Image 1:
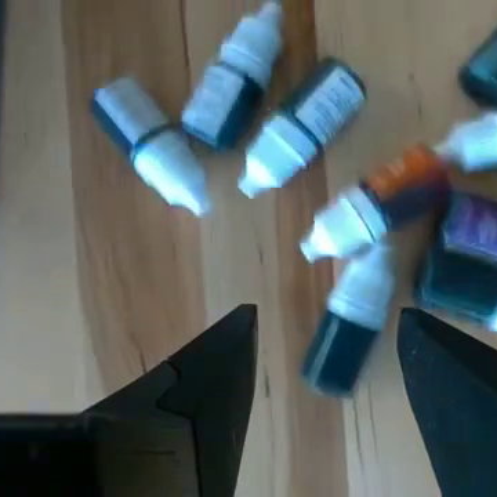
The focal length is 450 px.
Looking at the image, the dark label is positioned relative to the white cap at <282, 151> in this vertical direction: down.
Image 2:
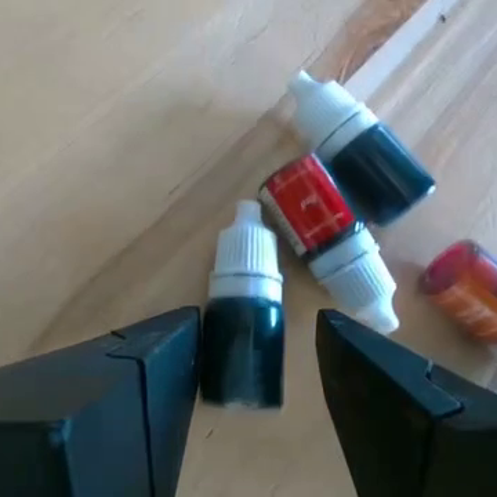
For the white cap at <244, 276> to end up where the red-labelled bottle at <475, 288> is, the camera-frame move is 58mm to the right, 4mm down and 11mm forward.
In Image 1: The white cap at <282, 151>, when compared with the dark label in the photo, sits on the left.
